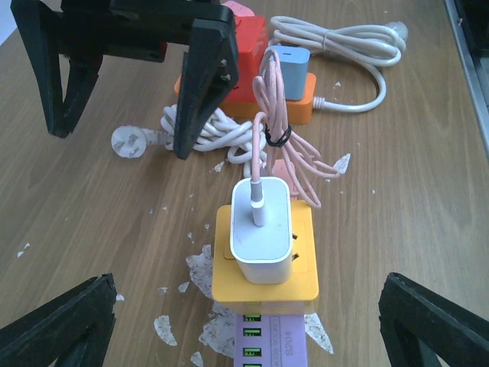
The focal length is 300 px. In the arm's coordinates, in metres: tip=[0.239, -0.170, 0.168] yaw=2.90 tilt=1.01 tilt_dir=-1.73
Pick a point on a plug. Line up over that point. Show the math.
Plug: pixel (260, 248)
Spot straight below the gripper: (271, 335)
Error right in the image: about 0.004 m
Error up in the image: about 0.024 m
Image right, in the arm's axes = (cos(yaw), sin(yaw)) = (cos(2.90), sin(2.90)) = (-0.971, 0.239)
Image up, in the arm's axes = (-sin(yaw), cos(yaw)) = (-0.239, -0.971)
Move = error right * image right + error up * image up = 0.004 * (-0.971, 0.239) + 0.024 * (-0.239, -0.971) = (-0.010, -0.022) m
Target = tip + move = (0.239, -0.170) + (-0.010, -0.022) = (0.229, -0.192) m
Distance to move = sqrt((-0.010)^2 + (-0.022)^2) = 0.024 m
Lined up already (within 0.02 m)? 0.024 >= 0.02, so no
